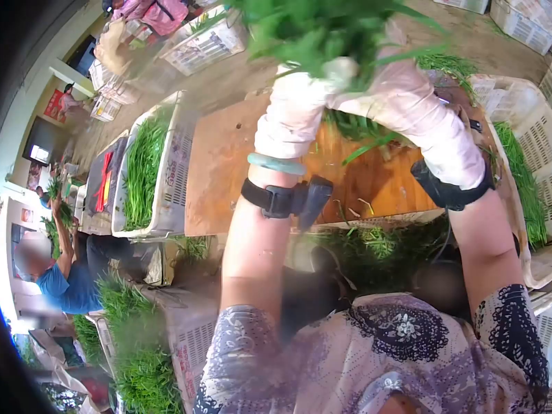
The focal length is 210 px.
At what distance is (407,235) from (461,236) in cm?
47.7

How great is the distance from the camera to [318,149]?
0.466 meters

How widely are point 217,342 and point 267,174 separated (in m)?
0.194

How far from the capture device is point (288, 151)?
0.212 metres

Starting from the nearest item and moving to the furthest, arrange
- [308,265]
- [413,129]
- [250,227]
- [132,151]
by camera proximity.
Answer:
[413,129], [250,227], [308,265], [132,151]

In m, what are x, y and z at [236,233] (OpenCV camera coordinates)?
(-0.047, 0.031, 0.250)

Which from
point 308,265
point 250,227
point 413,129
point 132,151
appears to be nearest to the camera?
point 413,129

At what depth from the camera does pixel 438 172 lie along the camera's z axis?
165 millimetres

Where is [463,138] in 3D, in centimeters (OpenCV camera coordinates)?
(17.0, -6.5, 13.1)

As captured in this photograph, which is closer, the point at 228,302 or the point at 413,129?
the point at 413,129

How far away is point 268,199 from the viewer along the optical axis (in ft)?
0.761

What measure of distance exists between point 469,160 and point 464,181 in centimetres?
2.3

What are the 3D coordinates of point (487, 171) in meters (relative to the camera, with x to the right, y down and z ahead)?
(0.208, -0.037, 0.130)

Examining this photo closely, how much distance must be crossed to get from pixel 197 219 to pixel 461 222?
1.923ft

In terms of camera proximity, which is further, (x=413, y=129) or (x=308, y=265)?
(x=308, y=265)

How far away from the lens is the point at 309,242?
79.4 centimetres

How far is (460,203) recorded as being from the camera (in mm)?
161

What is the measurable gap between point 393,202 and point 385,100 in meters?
0.288

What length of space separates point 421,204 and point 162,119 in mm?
1074

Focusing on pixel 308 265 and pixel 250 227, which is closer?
pixel 250 227

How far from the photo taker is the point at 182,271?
1006 mm

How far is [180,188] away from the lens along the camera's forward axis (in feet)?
2.806

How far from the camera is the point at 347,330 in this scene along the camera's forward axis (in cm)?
21.7
